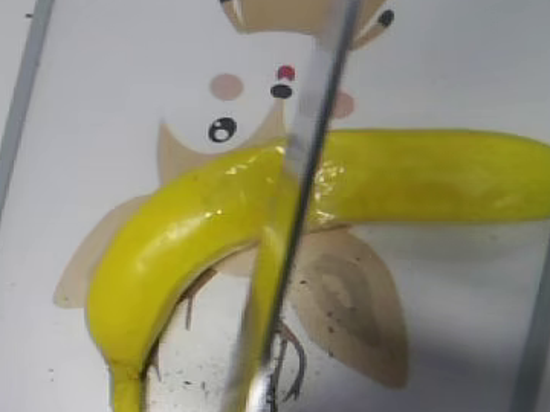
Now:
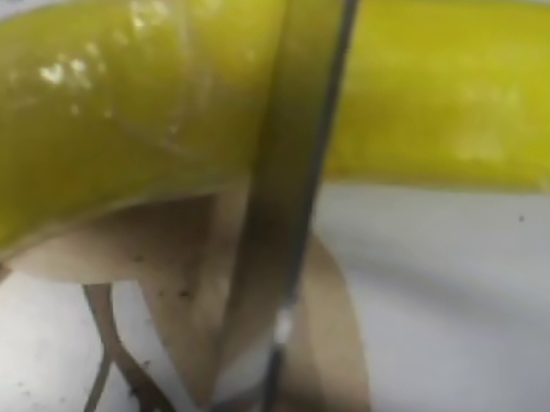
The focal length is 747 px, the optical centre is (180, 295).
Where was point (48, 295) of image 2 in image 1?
[233, 283]
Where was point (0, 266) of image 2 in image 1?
[211, 269]
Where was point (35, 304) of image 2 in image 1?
[228, 288]
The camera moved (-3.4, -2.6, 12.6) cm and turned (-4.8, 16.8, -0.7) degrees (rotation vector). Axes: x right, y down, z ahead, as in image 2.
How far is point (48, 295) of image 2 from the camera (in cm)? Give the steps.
Match in image 1: (233, 283)
Lens distortion: small
Corrected for the turn = (233, 283) rotated by (4.8, -16.8, 0.7) degrees = (11, 218)
Shift in y = 218 - 295 = -77 px
Pixels from centre = 218 - 295 = -77 px
Depth = (focal length * move down - pixels from centre * move ahead) / shift = (747 * (-2.6) - (-77) * 12.6) / (-77) = (-1942.2 - (-970.2)) / (-77) = -972 / (-77) = 12.6 cm
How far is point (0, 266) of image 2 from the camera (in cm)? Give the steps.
Match in image 1: (211, 269)
Lens distortion: small
Corrected for the turn = (211, 269) rotated by (4.8, -16.8, 0.7) degrees = (-12, 203)
Shift in y = 203 - 266 = -63 px
Pixels from centre = 203 - 295 = -92 px
Depth = (focal length * move down - pixels from centre * move ahead) / shift = (747 * (-2.6) - (-92) * 12.6) / (-63) = (-1942.2 - (-1159.2)) / (-63) = -783 / (-63) = 12.4 cm
